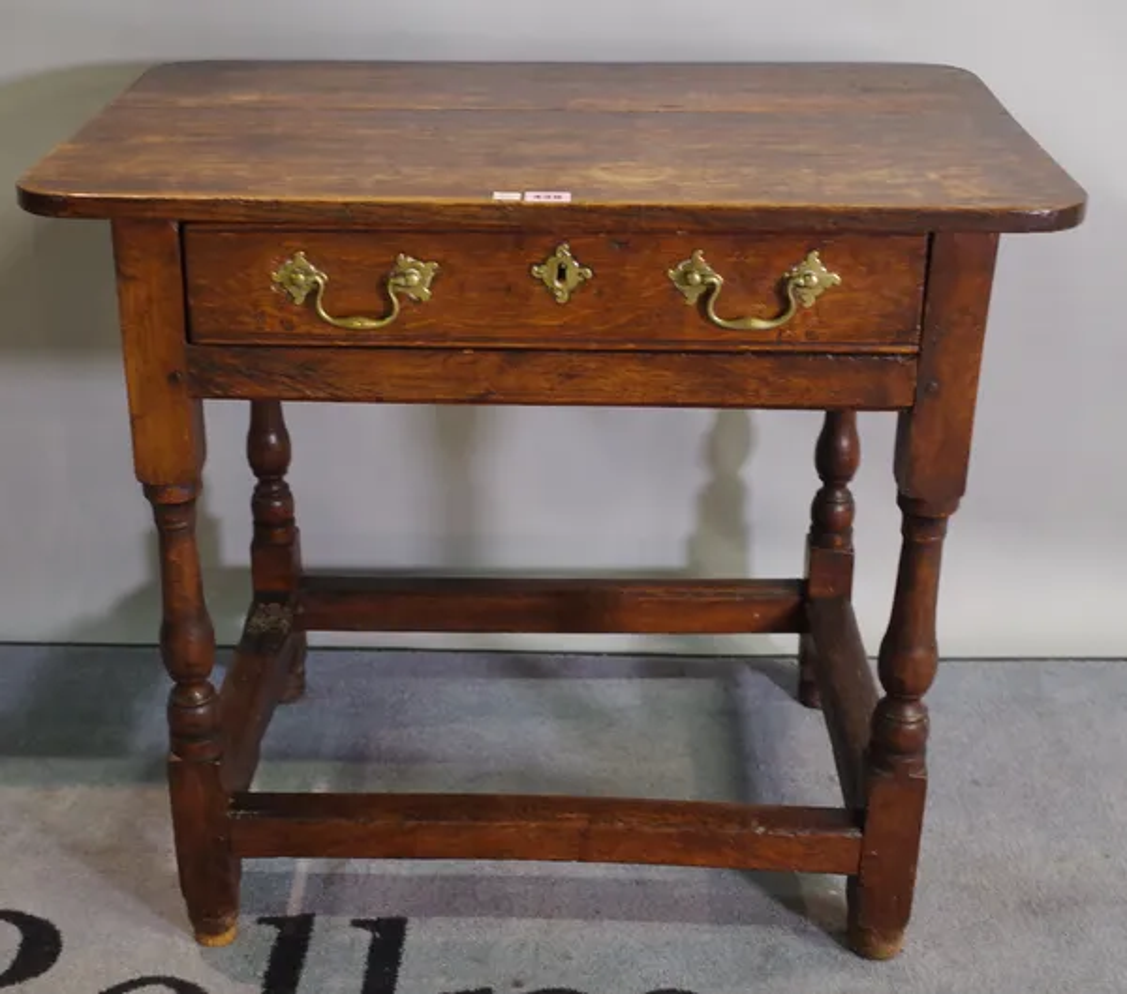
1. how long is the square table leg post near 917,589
That's around 2.0 ft.
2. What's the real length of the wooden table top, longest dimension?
Somewhere around 2.8 ft.
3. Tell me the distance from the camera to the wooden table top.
It's about 6.8 ft away.
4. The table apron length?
1.9 ft end to end.
